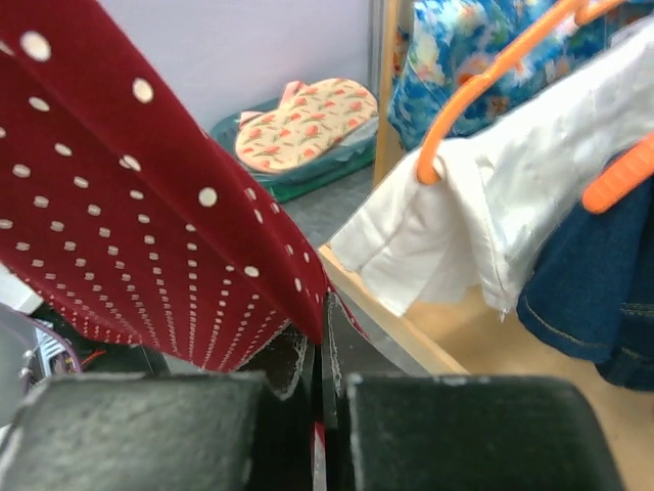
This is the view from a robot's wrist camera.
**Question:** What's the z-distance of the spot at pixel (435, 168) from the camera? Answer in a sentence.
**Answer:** The distance from the camera to the spot at pixel (435, 168) is 26.7 cm.

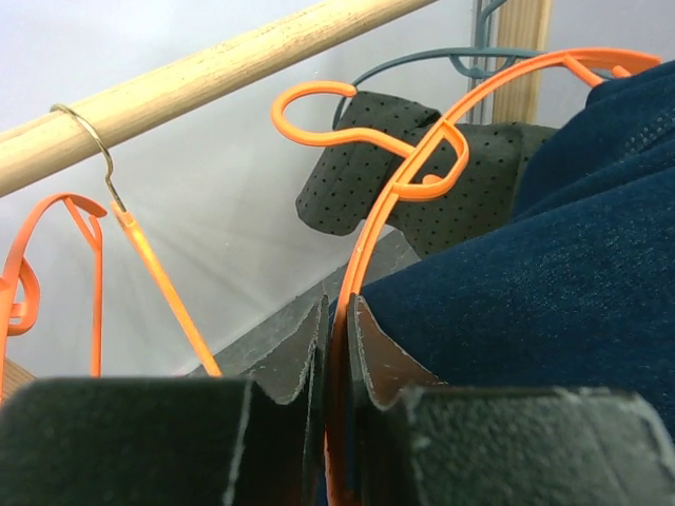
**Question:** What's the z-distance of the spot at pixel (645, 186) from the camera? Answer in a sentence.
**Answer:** The distance from the camera to the spot at pixel (645, 186) is 13.1 cm.

